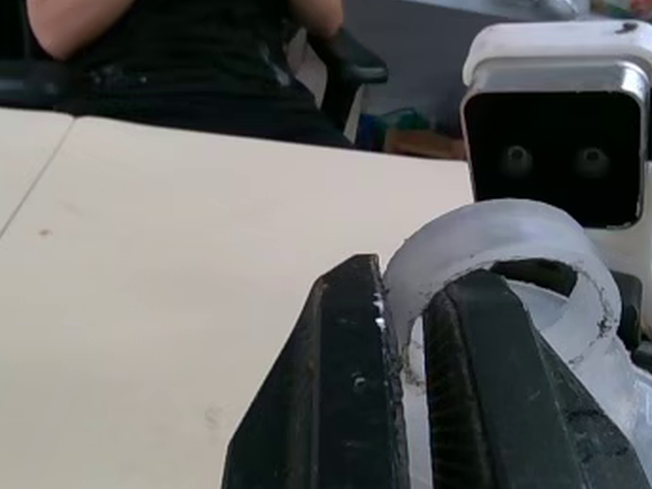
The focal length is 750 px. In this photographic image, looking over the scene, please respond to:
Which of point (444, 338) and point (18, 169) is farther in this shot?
point (18, 169)

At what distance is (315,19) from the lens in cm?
106.2

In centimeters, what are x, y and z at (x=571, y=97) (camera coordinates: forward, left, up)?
(16.8, -5.5, 3.3)

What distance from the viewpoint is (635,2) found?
1.389m

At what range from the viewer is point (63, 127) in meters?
0.613

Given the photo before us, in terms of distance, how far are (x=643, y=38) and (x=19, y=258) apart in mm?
385

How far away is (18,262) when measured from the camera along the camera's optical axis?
0.446 meters

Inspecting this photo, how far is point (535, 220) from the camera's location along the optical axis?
0.322ft

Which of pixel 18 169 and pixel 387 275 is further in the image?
pixel 18 169

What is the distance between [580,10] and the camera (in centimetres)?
137.7

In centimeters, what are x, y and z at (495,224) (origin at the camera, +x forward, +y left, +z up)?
(9.7, -2.2, 0.3)

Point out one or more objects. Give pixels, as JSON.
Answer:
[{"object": "white plunger ring", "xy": [505, 266]}]

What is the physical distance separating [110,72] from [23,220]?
58.2cm

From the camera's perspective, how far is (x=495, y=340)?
2.98 inches

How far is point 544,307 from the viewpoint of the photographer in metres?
0.117

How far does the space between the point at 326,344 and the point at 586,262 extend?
1.71 inches

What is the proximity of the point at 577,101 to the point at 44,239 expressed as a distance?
385mm
